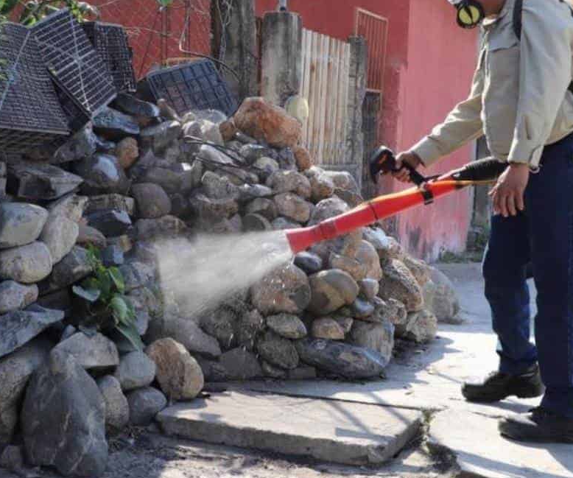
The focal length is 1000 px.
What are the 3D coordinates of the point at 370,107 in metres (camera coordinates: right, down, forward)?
(0.82, -1.29, 9.80)

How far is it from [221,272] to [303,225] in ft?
2.07

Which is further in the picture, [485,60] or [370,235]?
[370,235]

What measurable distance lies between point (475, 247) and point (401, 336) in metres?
8.19

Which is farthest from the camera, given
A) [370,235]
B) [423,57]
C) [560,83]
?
[423,57]

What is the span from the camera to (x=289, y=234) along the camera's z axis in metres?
4.53

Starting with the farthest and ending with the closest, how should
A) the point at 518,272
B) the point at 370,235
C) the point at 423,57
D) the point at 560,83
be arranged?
the point at 423,57
the point at 370,235
the point at 518,272
the point at 560,83

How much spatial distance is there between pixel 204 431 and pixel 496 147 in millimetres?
1649

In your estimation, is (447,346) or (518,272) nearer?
(518,272)

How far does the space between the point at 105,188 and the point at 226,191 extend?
717 mm

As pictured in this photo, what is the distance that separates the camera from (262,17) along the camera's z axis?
7.57 meters

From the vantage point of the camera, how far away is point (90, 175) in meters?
4.95

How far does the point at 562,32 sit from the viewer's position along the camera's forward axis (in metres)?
3.79

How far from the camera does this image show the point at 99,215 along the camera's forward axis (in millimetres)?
4877

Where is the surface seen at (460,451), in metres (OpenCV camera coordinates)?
(0.66, 0.81, 3.91)

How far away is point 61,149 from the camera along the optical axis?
473 cm

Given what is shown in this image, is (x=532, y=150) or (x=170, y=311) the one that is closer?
(x=532, y=150)

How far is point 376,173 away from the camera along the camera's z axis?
4.72 meters

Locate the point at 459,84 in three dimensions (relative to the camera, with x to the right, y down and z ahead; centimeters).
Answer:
(231, -208, 1351)

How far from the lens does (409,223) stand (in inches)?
415

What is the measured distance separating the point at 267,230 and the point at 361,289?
590 millimetres

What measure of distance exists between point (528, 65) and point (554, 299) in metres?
0.91

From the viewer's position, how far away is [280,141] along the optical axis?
5.93 metres
